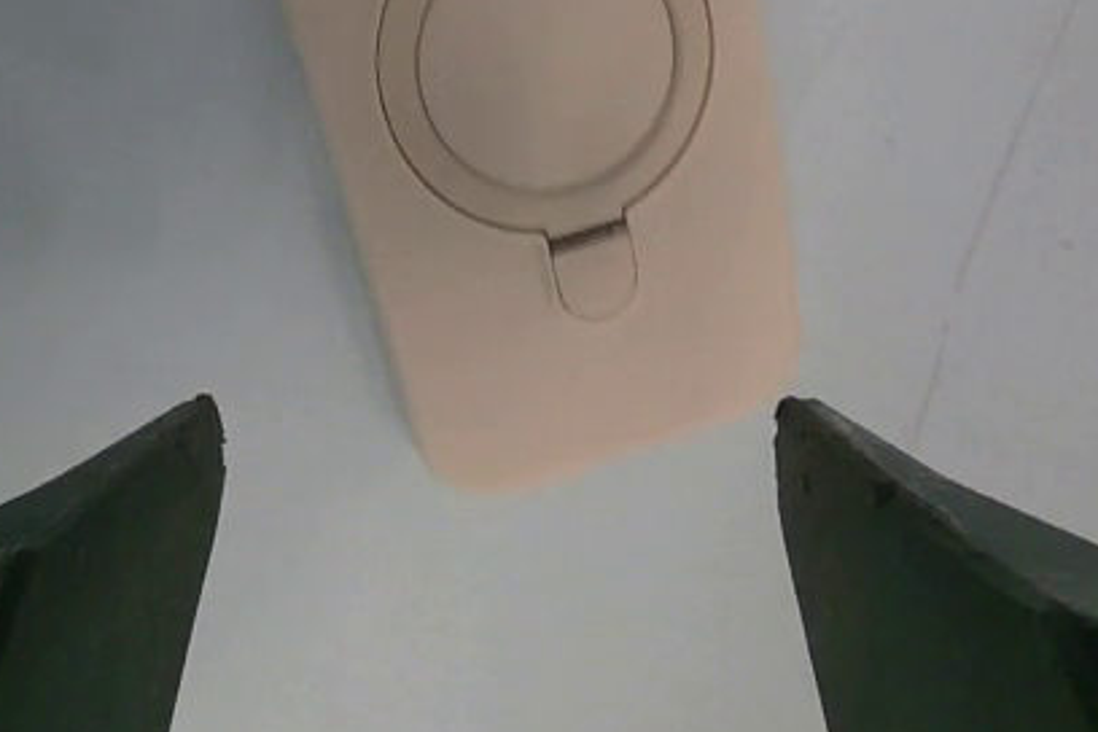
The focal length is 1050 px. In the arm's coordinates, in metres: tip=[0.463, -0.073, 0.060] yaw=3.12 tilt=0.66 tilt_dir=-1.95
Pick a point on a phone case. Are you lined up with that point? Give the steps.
Phone case: pixel (539, 348)
Where the gripper would land if lowered vertically: (439, 348)
Gap right in the picture ≈ 0.018 m
Gap up in the picture ≈ -0.002 m
Picture right, in the arm's axes = (cos(yaw), sin(yaw)) = (cos(3.12), sin(3.12)) = (-1.000, 0.022)
Picture up, in the arm's axes = (-sin(yaw), cos(yaw)) = (-0.022, -1.000)
Move = gap right · picture right + gap up · picture up = 0.018 · (-1.000, 0.022) + (-0.002) · (-0.022, -1.000) = (-0.018, 0.002) m
New position = tip + move = (0.463, -0.073) + (-0.018, 0.002) = (0.445, -0.071) m
Length of the move = √((-0.018)² + 0.002²) = 0.018 m
Lined up (within 0.02 m)? 0.018 < 0.02, so yes
